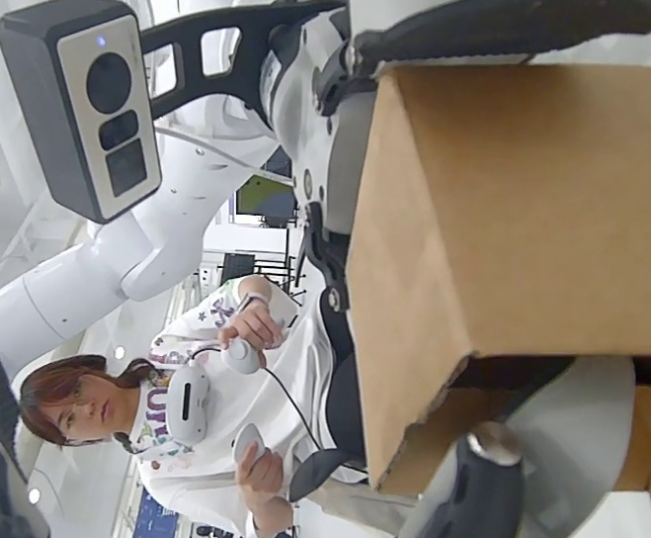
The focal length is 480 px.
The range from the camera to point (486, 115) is 10.7 centimeters.
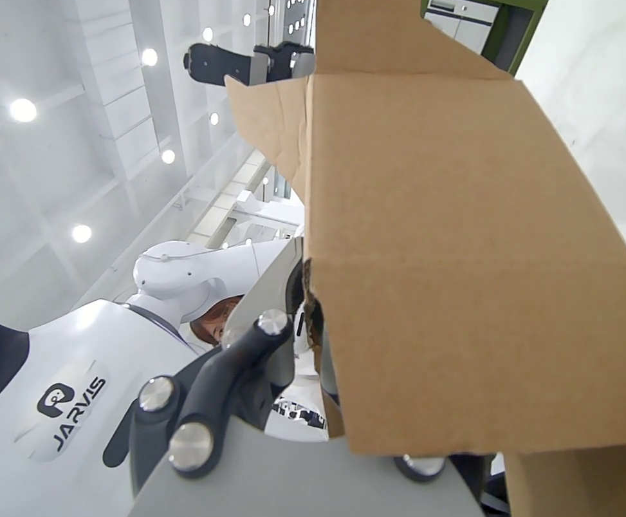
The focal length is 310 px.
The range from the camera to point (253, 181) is 610.7 centimeters.
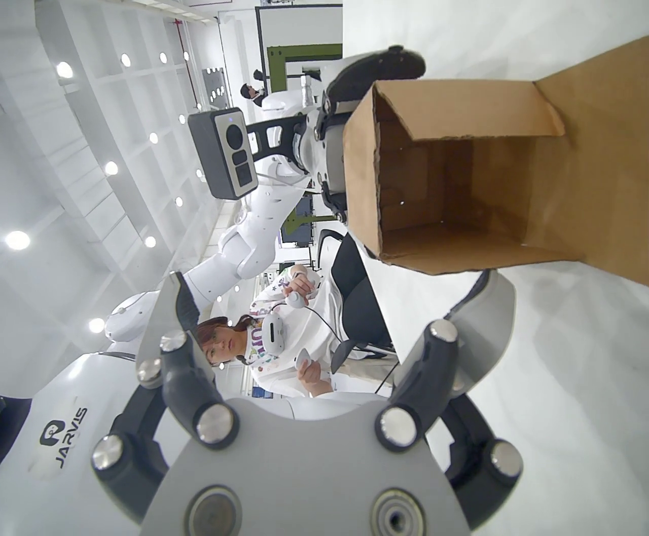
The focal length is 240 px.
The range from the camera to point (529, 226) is 11.7 centimeters.
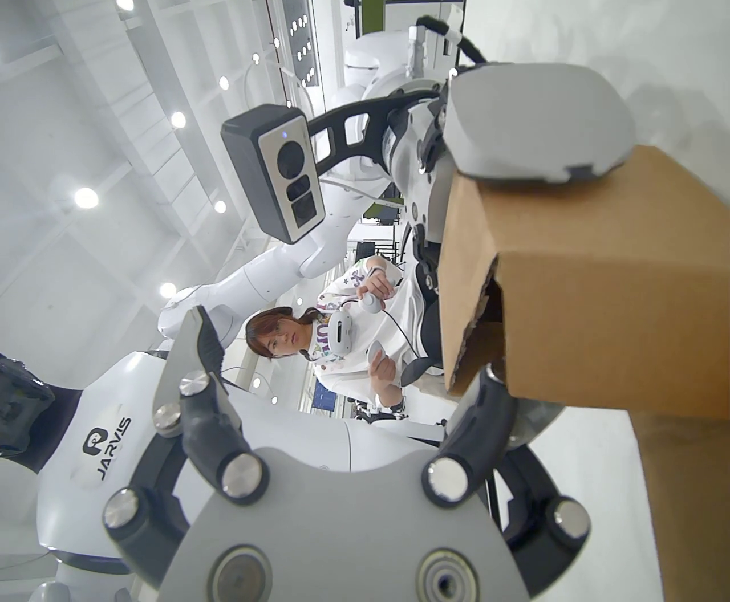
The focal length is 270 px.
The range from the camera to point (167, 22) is 348.8 centimeters.
